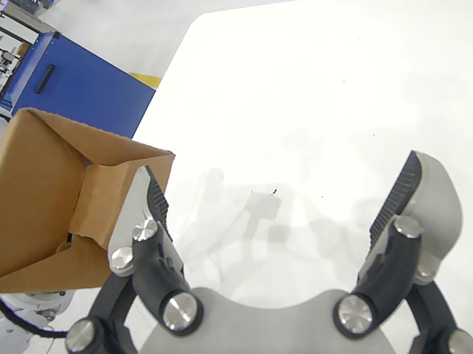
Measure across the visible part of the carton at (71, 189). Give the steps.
True size ~ 8.6 cm
Endpoints: (39, 292), (92, 127)
Apparent size = sqrt((92 - 39)**2 + (292 - 127)**2) = 173 px
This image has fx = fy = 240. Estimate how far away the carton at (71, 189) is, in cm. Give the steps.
Depth = focal length * true size / apparent size = 240 * 8.6 / 173 = 11.9 cm
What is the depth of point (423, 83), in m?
0.317
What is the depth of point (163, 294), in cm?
6.6
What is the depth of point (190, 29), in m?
0.679
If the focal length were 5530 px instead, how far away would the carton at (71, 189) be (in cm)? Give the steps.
Depth = focal length * true size / apparent size = 5530 * 8.6 / 173 = 274.9 cm
